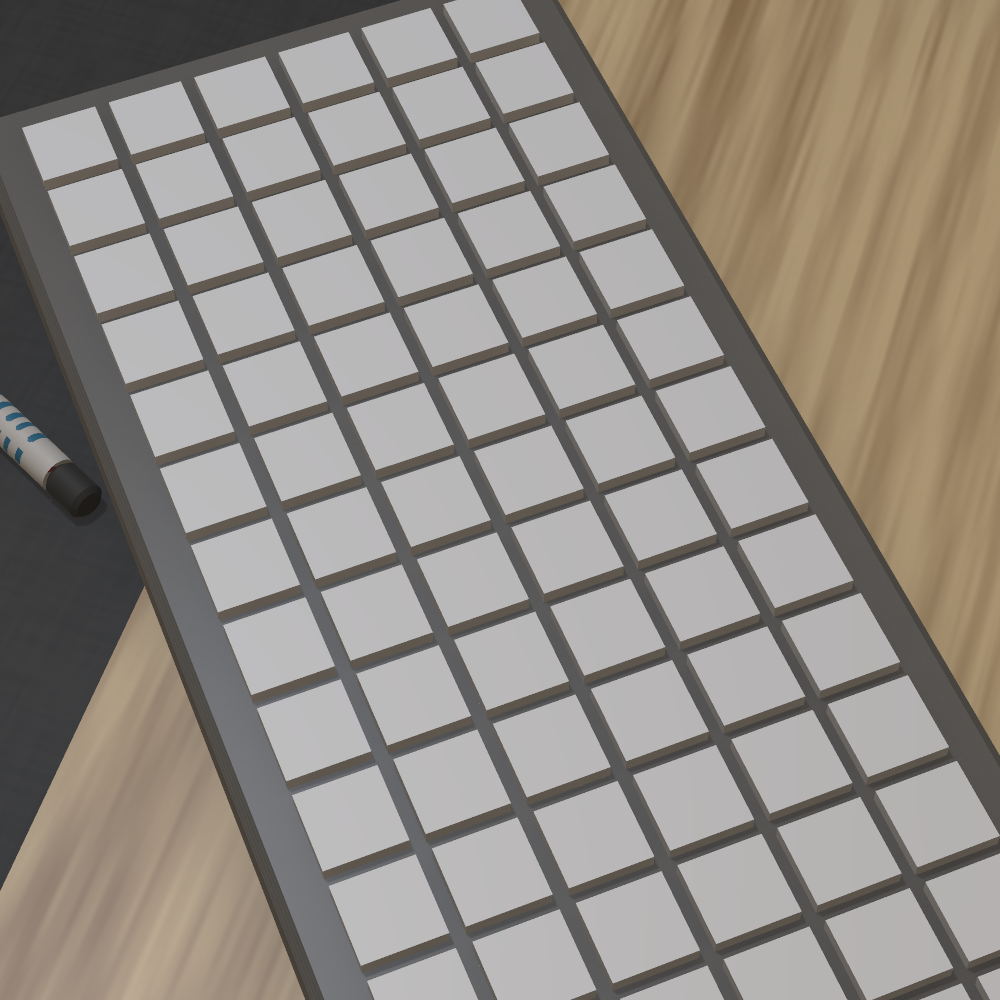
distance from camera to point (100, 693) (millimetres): 492
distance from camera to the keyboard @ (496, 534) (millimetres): 491
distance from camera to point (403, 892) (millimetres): 449
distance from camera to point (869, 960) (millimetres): 441
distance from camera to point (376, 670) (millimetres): 475
